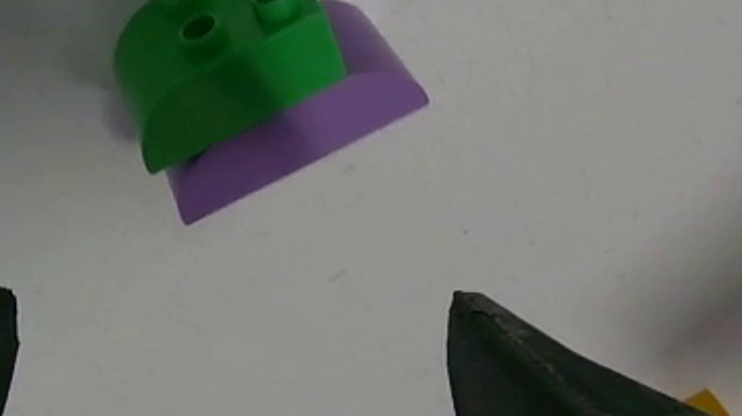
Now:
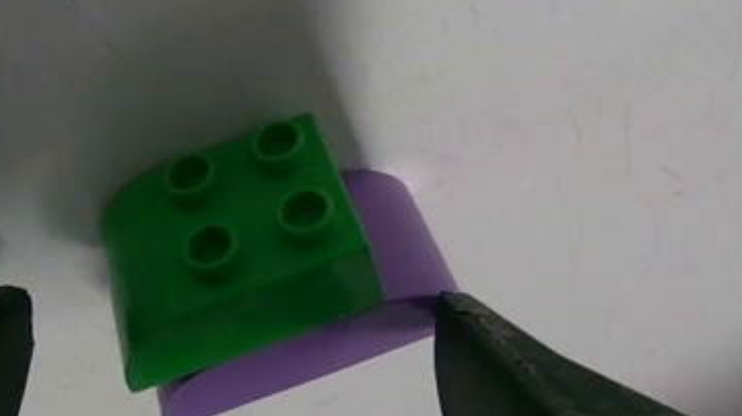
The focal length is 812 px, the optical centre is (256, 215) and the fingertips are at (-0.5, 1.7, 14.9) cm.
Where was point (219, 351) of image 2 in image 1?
[218, 124]
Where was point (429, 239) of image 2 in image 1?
[396, 59]
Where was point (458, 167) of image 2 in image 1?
out of view
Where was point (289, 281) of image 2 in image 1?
[264, 50]
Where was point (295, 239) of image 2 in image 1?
[266, 19]
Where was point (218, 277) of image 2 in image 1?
[206, 53]
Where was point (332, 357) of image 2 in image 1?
[316, 142]
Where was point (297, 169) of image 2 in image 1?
out of view
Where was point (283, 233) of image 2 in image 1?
[255, 12]
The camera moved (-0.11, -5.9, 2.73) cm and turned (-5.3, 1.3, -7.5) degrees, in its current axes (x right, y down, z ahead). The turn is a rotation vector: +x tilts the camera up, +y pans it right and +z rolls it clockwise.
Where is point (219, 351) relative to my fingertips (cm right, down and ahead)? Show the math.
Same point in image 1: (218, 124)
Lens distortion: small
Without the rotation = (218, 124) rotated by (5.3, -1.3, 7.5) degrees = (216, 41)
Disparity in y = 41 - 351 = -310 px
Pixels from centre = 41 - 215 = -174 px
Depth = (focal length * move down - pixels from centre * move ahead) / disparity = (812 * (-5.9) - (-174) * 2.73) / (-310) = (-4790.8 - (-475.02)) / (-310) = -4315.78 / (-310) = 13.9 cm
Right of the camera = (x - centre x) * depth / focal length = (219 - 256) * 13.9 / 812 = -0.6 cm
Down from the camera = (y - centre y) * depth / focal length = (351 - 215) * 13.9 / 812 = 2.3 cm
Offset = (right, down, depth) - fingertips = (-0.6, 2.3, 13.9) - (-0.5, 1.7, 14.9) = (-0.1, 0.6, -1.0) cm
Between the fingers? yes
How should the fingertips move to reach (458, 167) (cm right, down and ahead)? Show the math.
Same point in image 1: out of view, so can't triangulate
Estimated depth: about 17.2 cm
Right of the camera = (x - centre x) * depth / focal length = (458 - 256) * 17.2 / 812 = 4.3 cm
Down from the camera = (y - centre y) * depth / focal length = (167 - 215) * 17.2 / 812 = -1.0 cm
Offset = (right, down, depth) - fingertips = (4.3, -1.0, 17.2) - (-0.5, 1.7, 14.9) = (4.8, -2.7, 2.3) cm
Between the fingers? no
